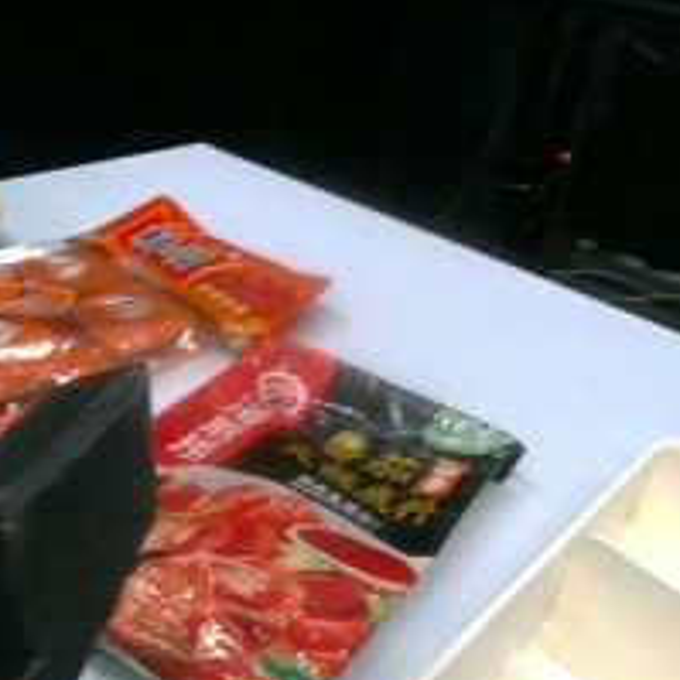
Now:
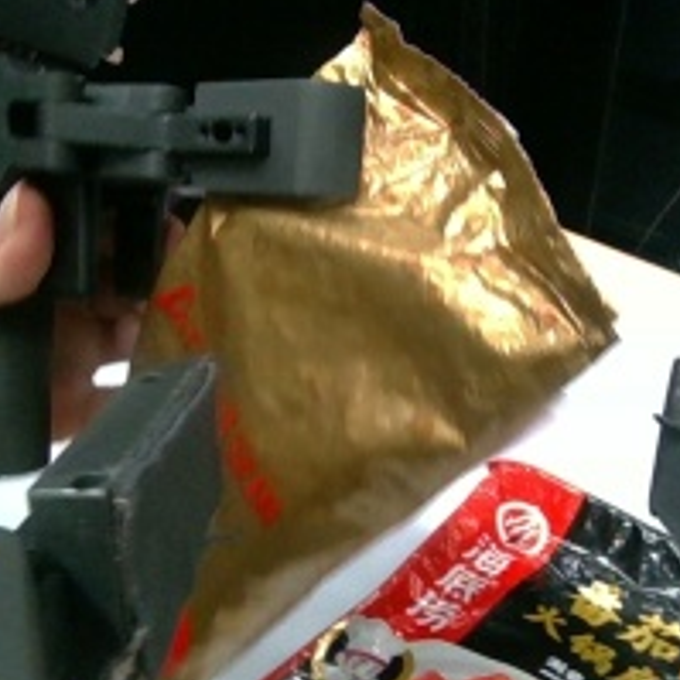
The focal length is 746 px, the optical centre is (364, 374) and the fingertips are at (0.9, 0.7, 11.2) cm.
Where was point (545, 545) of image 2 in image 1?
[302, 404]
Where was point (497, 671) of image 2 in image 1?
[250, 482]
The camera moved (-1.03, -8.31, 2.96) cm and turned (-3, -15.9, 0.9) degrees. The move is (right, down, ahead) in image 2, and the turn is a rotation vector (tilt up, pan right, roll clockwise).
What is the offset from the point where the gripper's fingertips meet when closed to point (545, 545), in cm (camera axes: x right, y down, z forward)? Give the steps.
In image 1: (302, 404)
Lens distortion: small
Corrected for the turn = (302, 404) rotated by (3, 15.9, -0.9) degrees = (511, 364)
Disparity in y = 364 − 545 = -181 px
Pixels from centre = 364 − 374 = -10 px
Depth = (focal length × move down − pixels from centre × move ahead) / disparity = (746 × (-8.31) − (-10) × 2.96) / (-181) = (-6199.26 − (-29.6)) / (-181) = -6169.66 / (-181) = 34.1 cm
Right of the camera = (x − centre x) × depth / focal length = (545 − 364) × 34.1 / 746 = 8.3 cm
Down from the camera = (y − centre y) × depth / focal length = (545 − 374) × 34.1 / 746 = 7.8 cm
Offset = (right, down, depth) − fingertips = (8.3, 7.8, 34.1) − (0.9, 0.7, 11.2) = (7.4, 7.1, 22.9) cm
If I closed now, would that point be between the fingertips? no
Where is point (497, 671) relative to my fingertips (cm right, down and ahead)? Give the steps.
In image 1: (250, 482)
Lens distortion: small
Corrected for the turn = (250, 482) rotated by (3, 15.9, -0.9) degrees = (460, 442)
Disparity in y = 442 − 671 = -229 px
Pixels from centre = 442 − 374 = 68 px
Depth = (focal length × move down − pixels from centre × move ahead) / disparity = (746 × (-8.31) − 68 × 2.96) / (-229) = (-6199.26 − 201.28) / (-229) = -6400.54 / (-229) = 27.9 cm
Right of the camera = (x − centre x) × depth / focal length = (497 − 364) × 27.9 / 746 = 5.0 cm
Down from the camera = (y − centre y) × depth / focal length = (671 − 374) × 27.9 / 746 = 11.1 cm
Offset = (right, down, depth) − fingertips = (5.0, 11.1, 27.9) − (0.9, 0.7, 11.2) = (4.1, 10.4, 16.7) cm
If I closed now, would that point be between the fingertips? no
